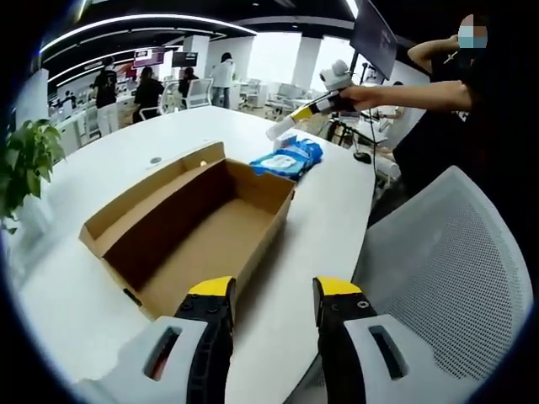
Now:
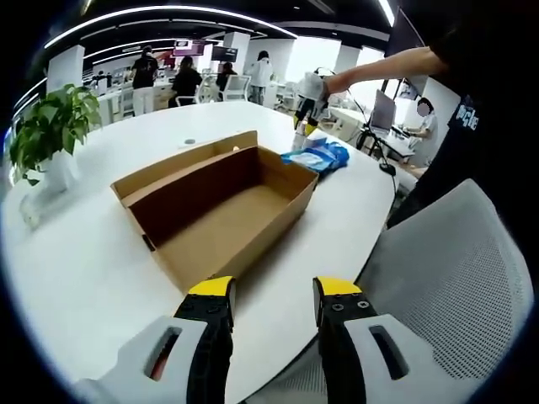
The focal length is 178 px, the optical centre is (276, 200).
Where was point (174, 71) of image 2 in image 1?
[136, 82]
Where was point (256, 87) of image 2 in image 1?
[220, 88]
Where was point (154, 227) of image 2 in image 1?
[133, 269]
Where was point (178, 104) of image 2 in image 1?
[142, 118]
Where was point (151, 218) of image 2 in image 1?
[129, 258]
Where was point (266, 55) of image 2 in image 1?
[229, 57]
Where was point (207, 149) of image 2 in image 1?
[174, 167]
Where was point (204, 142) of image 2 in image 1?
[170, 159]
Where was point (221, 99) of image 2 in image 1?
[184, 106]
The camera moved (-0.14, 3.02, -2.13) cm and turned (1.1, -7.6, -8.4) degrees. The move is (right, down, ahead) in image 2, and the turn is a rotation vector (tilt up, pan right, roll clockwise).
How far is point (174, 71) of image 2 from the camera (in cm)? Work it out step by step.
Match in image 1: (136, 82)
Lens distortion: too large to triangulate
Depth ~ 336.2 cm
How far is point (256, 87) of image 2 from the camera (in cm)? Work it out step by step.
Match in image 1: (220, 88)
Lens distortion: too large to triangulate
Depth ~ 320.6 cm
